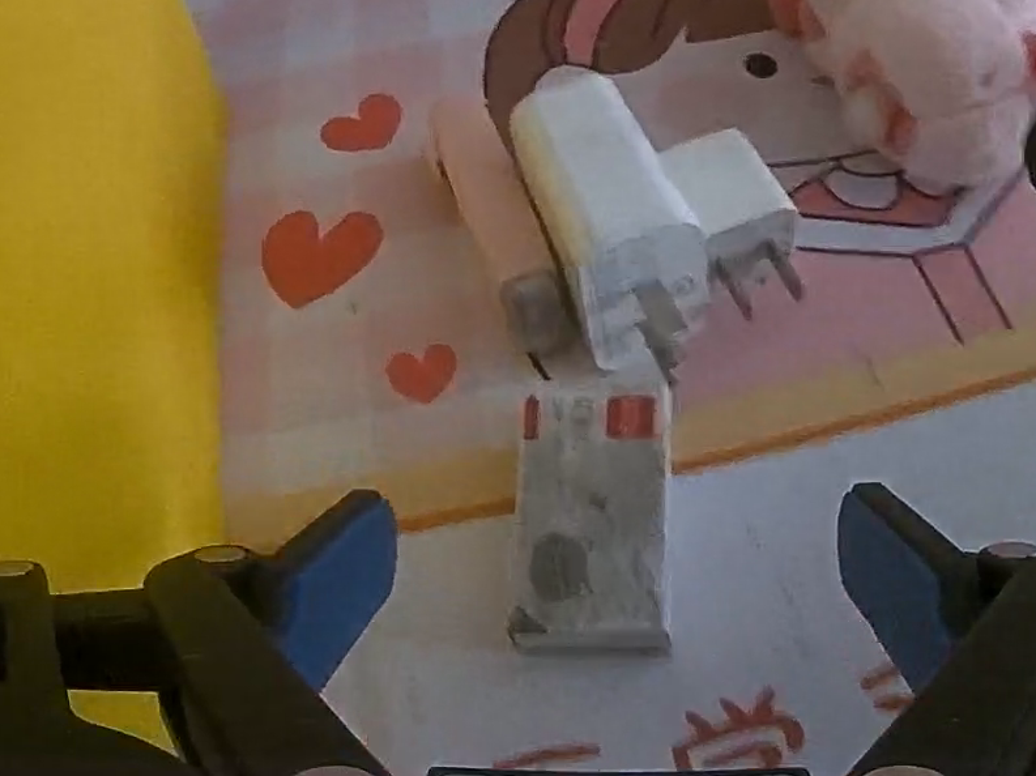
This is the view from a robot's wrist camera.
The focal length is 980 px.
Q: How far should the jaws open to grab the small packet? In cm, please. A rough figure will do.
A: About 3 cm.
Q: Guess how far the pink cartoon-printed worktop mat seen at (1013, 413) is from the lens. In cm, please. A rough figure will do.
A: About 21 cm.
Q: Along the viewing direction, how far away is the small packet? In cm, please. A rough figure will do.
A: About 18 cm.
